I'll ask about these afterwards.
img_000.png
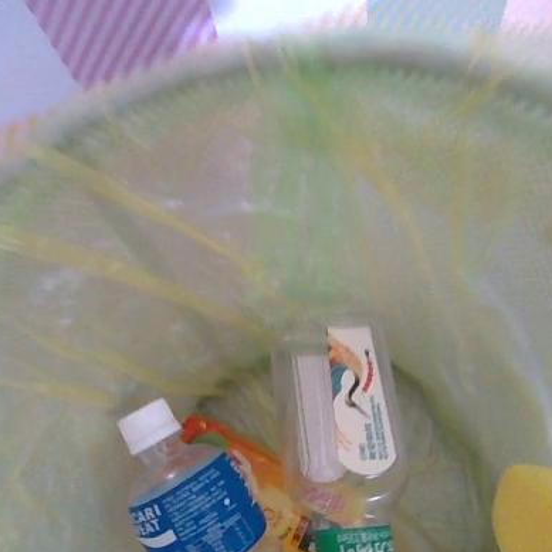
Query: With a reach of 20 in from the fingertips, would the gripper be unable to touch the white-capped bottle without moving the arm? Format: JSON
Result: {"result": false}
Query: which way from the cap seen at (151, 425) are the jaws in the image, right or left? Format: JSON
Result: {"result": "right"}
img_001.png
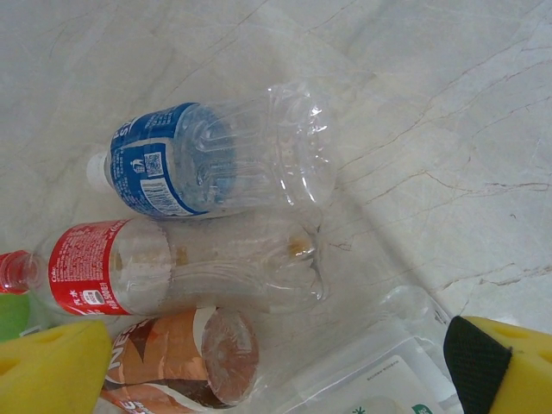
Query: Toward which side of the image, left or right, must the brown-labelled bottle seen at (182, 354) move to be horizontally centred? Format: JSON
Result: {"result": "right"}
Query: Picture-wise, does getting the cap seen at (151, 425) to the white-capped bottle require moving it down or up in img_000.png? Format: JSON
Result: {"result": "down"}
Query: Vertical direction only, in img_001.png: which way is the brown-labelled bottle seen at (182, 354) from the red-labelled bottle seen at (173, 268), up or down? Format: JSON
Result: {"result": "down"}
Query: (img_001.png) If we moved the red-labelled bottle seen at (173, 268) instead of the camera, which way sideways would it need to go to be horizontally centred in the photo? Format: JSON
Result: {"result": "right"}
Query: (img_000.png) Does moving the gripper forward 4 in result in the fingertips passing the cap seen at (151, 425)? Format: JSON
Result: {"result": false}
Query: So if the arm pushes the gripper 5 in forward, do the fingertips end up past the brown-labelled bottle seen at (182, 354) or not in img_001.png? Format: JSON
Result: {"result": true}
